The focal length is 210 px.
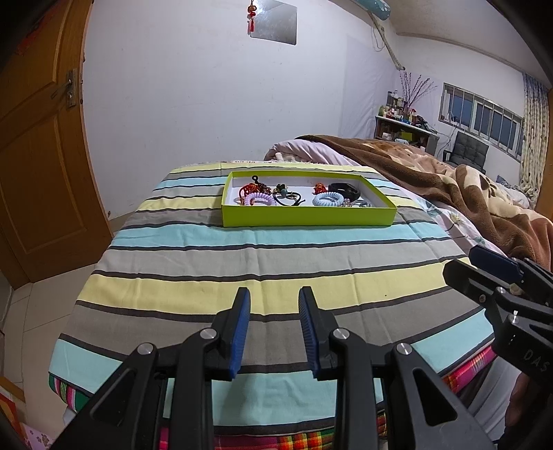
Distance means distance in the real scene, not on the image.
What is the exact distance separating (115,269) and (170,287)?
92 millimetres

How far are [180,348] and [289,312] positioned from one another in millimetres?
135

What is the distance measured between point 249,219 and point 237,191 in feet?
0.408

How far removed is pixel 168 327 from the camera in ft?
0.542

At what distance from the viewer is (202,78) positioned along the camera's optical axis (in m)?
0.976

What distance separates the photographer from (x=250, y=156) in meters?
1.486

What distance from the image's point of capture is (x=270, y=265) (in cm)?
24.3

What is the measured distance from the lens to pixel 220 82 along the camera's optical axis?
1.056 m

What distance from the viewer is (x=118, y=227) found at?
113.2 centimetres

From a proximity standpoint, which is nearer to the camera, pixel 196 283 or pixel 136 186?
pixel 196 283

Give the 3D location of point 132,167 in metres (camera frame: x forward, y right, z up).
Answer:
(1.042, -0.863, 0.436)

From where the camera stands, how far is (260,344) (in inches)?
6.38

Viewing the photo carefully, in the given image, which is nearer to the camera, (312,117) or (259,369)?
(259,369)

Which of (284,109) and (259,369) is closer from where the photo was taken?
(259,369)

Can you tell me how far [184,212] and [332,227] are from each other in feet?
0.773

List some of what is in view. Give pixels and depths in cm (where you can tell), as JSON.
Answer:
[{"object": "blue coil band", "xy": [327, 199]}, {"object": "black bracelet", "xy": [344, 189]}, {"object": "green tray", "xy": [308, 217], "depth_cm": 30.0}, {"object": "lilac coil band", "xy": [260, 200]}]

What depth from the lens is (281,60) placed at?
3.765 ft

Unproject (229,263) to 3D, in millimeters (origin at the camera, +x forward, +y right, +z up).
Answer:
(241, -50, -30)
